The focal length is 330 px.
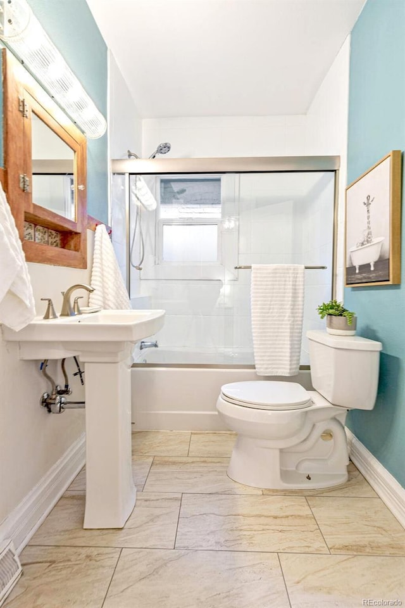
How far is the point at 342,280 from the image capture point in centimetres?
209

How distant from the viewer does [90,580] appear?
1.05 m

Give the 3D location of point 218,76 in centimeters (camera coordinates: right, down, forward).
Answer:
(11, -165, 240)

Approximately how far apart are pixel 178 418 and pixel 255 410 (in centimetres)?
82

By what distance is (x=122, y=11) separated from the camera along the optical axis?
1.86 meters

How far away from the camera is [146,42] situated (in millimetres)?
2084

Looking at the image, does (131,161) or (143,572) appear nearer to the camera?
(143,572)

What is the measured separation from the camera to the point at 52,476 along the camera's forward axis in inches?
56.0

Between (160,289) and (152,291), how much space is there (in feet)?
0.18

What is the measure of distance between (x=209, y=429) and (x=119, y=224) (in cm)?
151

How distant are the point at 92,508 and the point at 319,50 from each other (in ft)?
9.34

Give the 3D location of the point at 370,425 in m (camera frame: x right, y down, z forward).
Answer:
(0.85, 0.62, 1.68)

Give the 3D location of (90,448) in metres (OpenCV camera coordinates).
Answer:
(-0.43, 0.56, 1.28)

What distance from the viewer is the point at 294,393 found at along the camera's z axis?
5.32 feet

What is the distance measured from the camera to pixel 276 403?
1.49 metres

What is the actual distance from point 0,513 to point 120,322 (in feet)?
2.68

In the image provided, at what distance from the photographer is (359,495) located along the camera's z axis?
4.94ft

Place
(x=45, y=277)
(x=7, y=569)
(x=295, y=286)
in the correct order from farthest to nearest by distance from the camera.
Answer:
(x=295, y=286)
(x=45, y=277)
(x=7, y=569)

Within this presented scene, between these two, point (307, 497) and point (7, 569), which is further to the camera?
point (307, 497)

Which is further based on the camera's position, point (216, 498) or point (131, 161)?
point (131, 161)

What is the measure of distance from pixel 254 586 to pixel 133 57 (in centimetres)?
287

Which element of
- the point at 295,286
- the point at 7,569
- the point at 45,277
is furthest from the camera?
the point at 295,286

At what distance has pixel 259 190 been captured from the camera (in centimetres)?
228
